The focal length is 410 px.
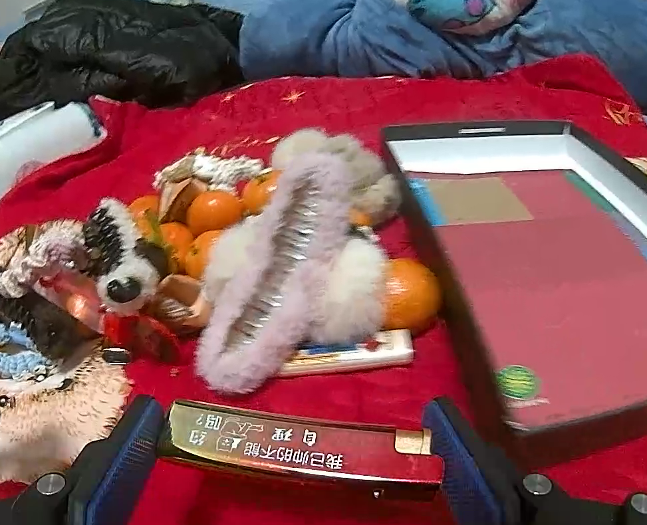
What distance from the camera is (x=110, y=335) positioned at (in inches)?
7.87

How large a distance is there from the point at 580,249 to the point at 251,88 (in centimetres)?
58.4

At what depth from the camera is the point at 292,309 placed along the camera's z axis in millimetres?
182

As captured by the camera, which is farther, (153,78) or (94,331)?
(153,78)

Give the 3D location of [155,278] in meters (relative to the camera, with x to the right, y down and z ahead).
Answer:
(-0.086, 0.008, 0.197)

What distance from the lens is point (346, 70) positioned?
710mm

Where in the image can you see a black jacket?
(114,48)

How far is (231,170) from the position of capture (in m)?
0.309

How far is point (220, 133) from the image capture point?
21.12 inches

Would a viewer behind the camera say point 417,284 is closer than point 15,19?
Yes

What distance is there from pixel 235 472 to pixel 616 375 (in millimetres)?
177

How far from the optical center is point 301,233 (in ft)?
0.621

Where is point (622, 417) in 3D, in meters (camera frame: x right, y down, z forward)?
(0.114, 0.055, 0.115)

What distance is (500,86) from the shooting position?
55.7cm

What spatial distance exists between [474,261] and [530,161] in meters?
0.183

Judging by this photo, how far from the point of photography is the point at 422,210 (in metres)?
0.234

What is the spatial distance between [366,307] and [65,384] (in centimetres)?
17.4

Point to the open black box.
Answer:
(586, 274)

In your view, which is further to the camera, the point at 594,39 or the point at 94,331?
the point at 594,39
